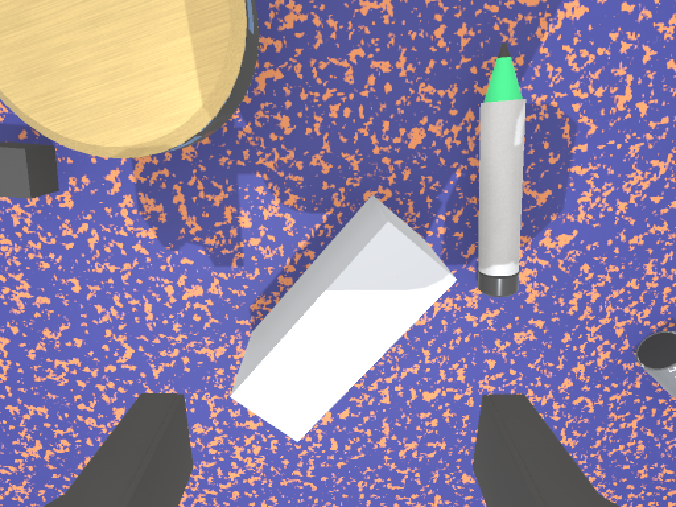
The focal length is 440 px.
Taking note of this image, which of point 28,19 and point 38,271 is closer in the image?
point 28,19

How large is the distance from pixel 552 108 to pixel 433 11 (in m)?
0.060

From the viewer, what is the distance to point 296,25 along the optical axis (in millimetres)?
160

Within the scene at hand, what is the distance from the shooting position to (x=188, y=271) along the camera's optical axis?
0.187m

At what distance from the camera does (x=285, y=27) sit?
0.526 ft

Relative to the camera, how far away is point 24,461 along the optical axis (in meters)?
0.214

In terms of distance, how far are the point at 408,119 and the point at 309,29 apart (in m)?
0.049

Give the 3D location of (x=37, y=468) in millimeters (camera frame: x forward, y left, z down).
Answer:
(215, 147, 105)

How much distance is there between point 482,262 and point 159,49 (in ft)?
0.451

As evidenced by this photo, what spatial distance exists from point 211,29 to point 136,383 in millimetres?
156

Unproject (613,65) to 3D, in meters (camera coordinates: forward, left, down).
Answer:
(0.167, -0.105, -0.072)

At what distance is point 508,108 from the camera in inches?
6.14

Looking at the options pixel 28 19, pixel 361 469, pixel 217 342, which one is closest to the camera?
pixel 28 19

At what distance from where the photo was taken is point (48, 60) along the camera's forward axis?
13.0cm

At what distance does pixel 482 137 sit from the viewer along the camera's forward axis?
165 millimetres

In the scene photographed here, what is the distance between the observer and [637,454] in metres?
0.223

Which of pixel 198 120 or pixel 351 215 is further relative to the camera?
pixel 351 215
